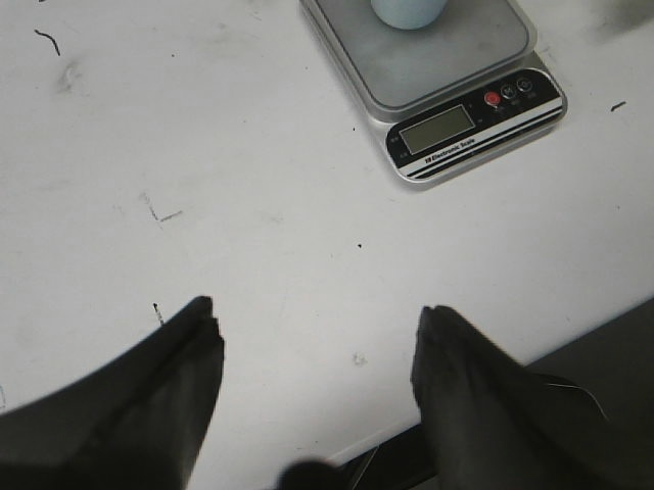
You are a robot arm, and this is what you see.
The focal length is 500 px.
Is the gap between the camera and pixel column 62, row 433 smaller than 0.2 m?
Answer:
yep
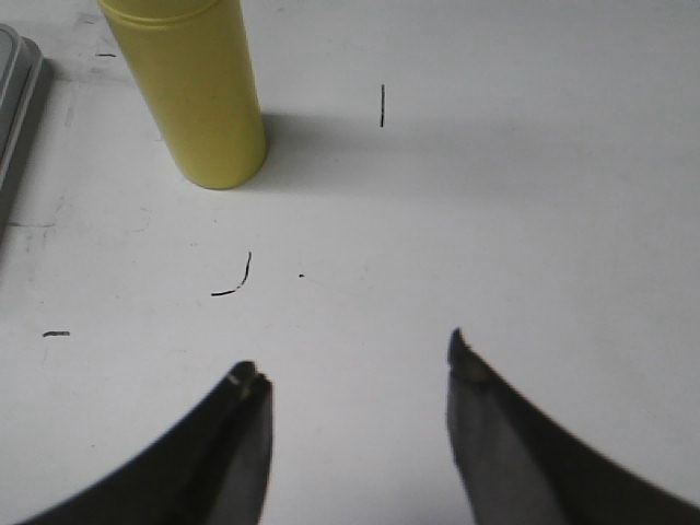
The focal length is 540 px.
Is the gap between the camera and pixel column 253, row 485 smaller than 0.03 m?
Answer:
nope
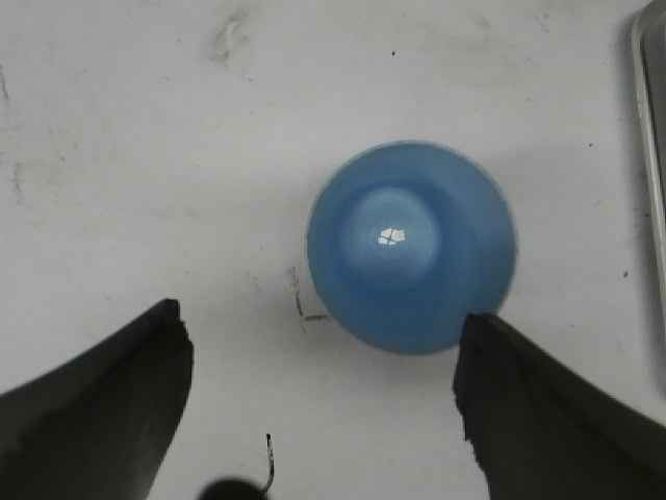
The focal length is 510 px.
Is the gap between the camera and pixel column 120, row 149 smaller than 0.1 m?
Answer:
nope
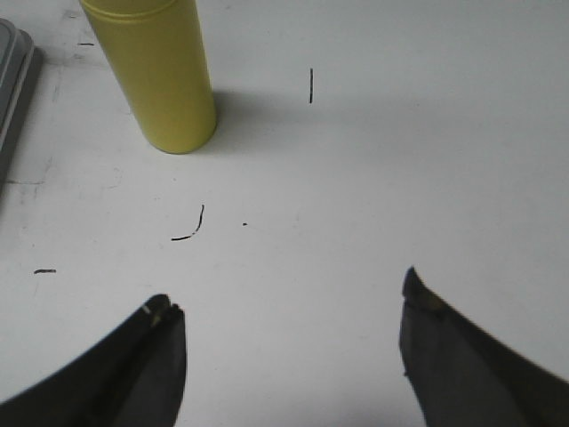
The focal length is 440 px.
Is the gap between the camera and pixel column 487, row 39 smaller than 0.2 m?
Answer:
nope
